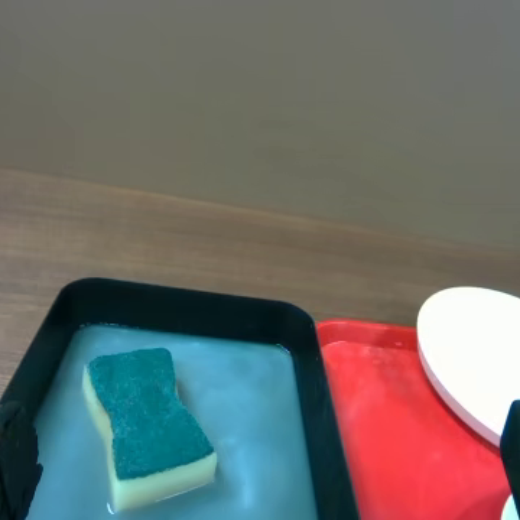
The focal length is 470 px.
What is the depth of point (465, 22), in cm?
51.1
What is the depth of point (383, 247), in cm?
60.2
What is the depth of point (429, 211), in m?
0.634
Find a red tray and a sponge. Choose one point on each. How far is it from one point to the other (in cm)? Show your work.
Red tray: at (428, 474), depth ≈ 30.5 cm
Sponge: at (161, 460), depth ≈ 24.3 cm
Offset in the image plane ≈ 16.5 cm
Depth offset = 30.5 - 24.3 = 6.2 cm
Distance = sqrt(offset in the image plane^2 + depth offset^2) = sqrt(16.5^2 + 6.2^2) = 17.6 cm
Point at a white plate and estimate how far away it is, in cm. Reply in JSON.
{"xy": [504, 353], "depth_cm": 42.7}
